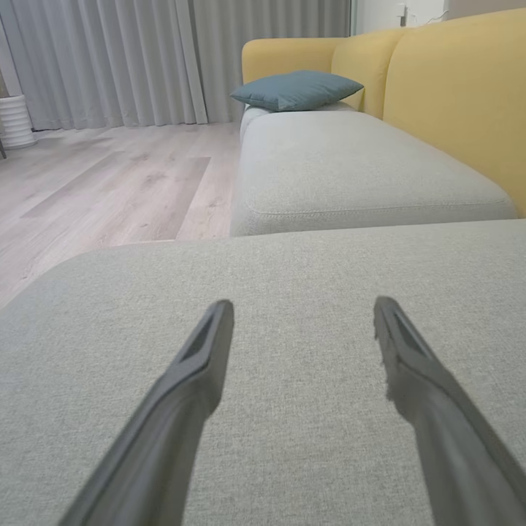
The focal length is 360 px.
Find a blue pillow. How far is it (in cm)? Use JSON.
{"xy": [303, 90], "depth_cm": 159.3}
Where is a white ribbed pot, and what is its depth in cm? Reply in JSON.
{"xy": [17, 137], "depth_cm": 266.6}
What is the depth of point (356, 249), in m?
0.42
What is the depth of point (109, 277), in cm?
39.5
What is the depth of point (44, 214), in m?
1.54
